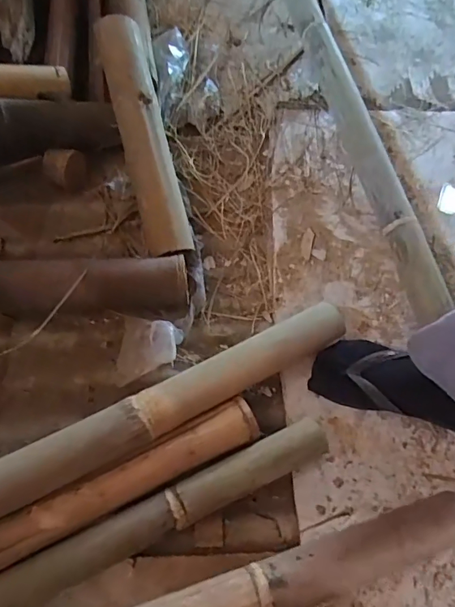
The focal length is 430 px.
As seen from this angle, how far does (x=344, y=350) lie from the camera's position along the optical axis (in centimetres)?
65.1

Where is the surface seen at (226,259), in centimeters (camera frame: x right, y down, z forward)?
(-0.3, -7.6, 73.4)

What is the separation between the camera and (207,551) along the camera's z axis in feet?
1.804

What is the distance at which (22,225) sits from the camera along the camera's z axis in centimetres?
73.3

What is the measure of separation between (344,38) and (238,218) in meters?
0.570

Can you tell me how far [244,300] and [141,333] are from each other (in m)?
0.181

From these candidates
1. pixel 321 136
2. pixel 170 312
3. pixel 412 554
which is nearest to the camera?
pixel 412 554

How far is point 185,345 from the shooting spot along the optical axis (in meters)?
0.664

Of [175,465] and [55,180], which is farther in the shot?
[55,180]

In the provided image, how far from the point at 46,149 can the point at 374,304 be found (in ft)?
2.011

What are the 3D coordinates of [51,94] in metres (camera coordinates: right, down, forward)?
(-0.309, -0.367, 0.744)

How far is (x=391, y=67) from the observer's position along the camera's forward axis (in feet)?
3.117

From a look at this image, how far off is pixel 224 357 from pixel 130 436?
0.536 ft

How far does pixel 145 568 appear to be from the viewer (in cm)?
54.3

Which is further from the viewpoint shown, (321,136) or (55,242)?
(321,136)

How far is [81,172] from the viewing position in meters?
0.754

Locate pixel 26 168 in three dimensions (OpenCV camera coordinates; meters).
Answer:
(-0.350, -0.235, 0.736)

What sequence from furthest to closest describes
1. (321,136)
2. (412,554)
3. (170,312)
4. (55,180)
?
(321,136) → (55,180) → (170,312) → (412,554)

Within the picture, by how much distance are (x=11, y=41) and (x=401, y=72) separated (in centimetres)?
78.5

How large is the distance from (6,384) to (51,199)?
1.102 feet

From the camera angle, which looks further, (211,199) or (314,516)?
(211,199)

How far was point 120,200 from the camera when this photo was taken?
75.3 cm

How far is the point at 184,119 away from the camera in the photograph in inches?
31.83
